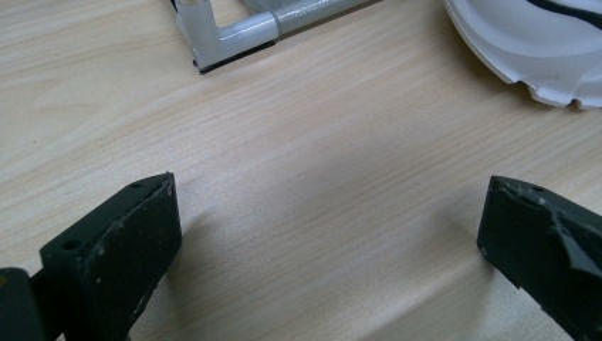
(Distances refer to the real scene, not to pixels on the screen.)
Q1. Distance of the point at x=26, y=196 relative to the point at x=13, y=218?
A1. approx. 0.8 cm

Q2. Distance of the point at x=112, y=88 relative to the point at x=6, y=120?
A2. approx. 4.1 cm

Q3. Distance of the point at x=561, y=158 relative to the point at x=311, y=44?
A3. approx. 10.8 cm

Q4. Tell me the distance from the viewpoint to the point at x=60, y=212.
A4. approx. 10.6 cm

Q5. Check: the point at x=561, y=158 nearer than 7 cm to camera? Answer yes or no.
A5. no

